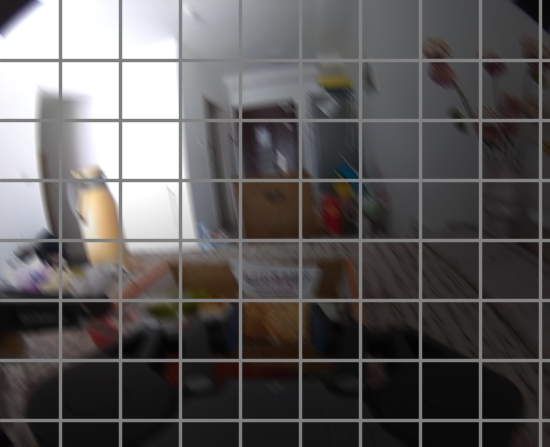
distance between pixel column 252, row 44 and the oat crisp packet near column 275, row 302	12.6 feet
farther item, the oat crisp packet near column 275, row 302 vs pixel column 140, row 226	pixel column 140, row 226
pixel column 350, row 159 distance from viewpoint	9.5 feet
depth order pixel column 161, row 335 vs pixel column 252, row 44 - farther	pixel column 252, row 44
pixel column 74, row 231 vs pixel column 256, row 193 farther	pixel column 74, row 231
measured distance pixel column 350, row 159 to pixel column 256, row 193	6.9 feet
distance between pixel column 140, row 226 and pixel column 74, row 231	4.7 feet
